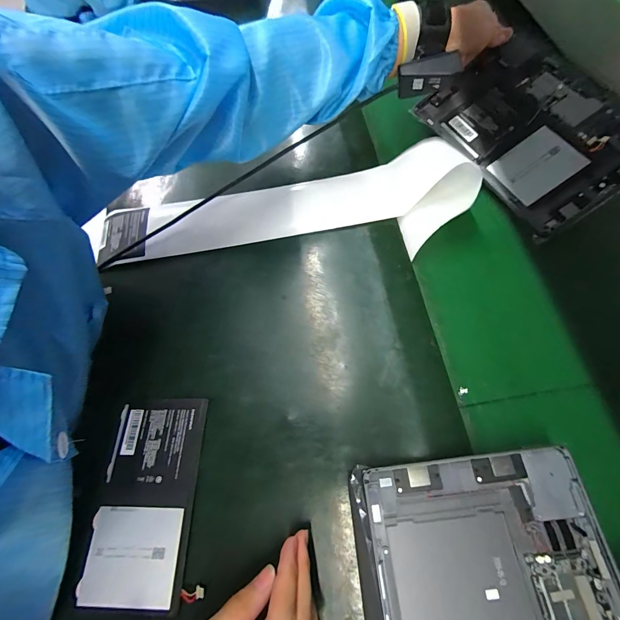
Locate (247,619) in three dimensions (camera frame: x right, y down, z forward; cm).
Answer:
(-4.1, 20.4, 20.1)

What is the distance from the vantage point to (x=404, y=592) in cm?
21.6

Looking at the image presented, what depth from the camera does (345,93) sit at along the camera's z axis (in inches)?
13.88

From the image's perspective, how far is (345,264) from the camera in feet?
1.219

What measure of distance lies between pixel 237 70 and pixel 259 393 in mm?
295

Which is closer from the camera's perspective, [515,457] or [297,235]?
[515,457]

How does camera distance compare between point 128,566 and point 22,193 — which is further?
point 128,566

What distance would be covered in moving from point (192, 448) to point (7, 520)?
12.9cm

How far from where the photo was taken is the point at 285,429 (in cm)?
30.6

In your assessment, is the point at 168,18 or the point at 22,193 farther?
the point at 168,18

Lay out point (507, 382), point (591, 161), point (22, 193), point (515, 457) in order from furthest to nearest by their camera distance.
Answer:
point (591, 161) > point (507, 382) > point (515, 457) > point (22, 193)

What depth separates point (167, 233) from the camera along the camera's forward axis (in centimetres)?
40.9

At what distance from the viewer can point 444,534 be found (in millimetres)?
230

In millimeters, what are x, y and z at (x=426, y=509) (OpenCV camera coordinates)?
(92, 158, 236)

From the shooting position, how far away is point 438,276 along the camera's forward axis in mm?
355

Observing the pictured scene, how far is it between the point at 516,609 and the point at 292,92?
48.2cm

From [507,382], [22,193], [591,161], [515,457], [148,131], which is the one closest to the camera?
[22,193]

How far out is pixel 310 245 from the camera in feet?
1.270

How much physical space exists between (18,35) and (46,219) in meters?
0.106

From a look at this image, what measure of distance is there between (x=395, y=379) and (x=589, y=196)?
1.006 feet

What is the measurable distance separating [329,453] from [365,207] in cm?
28.9

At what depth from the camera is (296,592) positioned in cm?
20.7

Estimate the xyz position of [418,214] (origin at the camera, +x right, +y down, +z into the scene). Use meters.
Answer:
(0.131, -0.113, 0.369)
